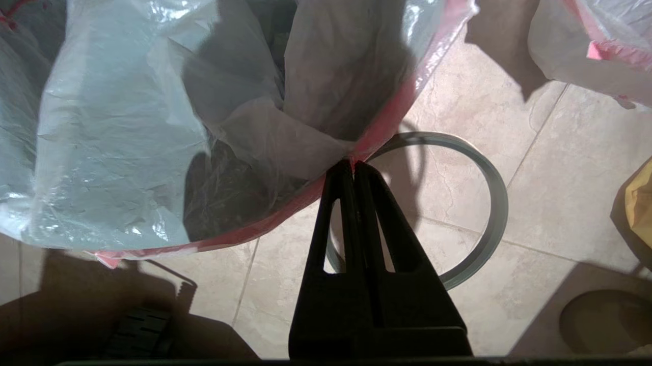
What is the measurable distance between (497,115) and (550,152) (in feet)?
0.321

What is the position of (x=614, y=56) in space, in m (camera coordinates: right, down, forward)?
(0.176, -0.081, 0.195)

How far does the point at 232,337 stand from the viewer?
0.527m

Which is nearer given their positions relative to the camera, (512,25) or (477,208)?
(512,25)

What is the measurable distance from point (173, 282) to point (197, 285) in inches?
1.35

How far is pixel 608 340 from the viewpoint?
1.534 ft

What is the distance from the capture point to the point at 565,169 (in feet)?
1.442

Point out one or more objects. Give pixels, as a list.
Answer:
- pink band (391,117)

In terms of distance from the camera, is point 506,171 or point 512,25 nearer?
point 512,25

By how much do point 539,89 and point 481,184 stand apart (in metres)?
0.135

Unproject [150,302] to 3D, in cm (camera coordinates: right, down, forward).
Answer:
(-26.4, 17.1, 49.2)

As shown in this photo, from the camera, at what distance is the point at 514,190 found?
44.8 centimetres

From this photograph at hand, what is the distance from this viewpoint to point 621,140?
426 millimetres

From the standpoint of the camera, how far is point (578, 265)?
508 millimetres

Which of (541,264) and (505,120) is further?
(541,264)

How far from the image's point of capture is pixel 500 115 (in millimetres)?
403

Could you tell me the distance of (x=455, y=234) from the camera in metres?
0.471

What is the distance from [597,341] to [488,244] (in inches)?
8.56
